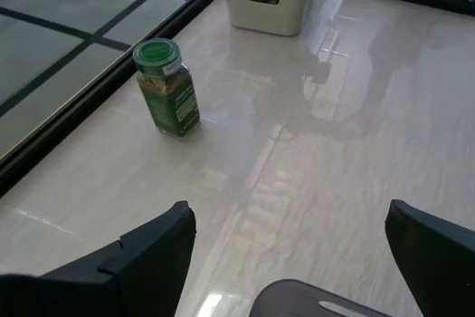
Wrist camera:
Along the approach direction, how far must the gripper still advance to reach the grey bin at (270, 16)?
42 centimeters in the pointing direction.

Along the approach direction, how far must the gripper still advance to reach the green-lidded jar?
21 centimeters in the pointing direction.

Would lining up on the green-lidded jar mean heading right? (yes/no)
No.

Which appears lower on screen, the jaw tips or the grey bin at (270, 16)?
In the picture, the jaw tips appear lower than the grey bin at (270, 16).

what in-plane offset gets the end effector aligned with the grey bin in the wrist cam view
Move 0 centimeters left and 12 centimeters up to align with the grey bin.

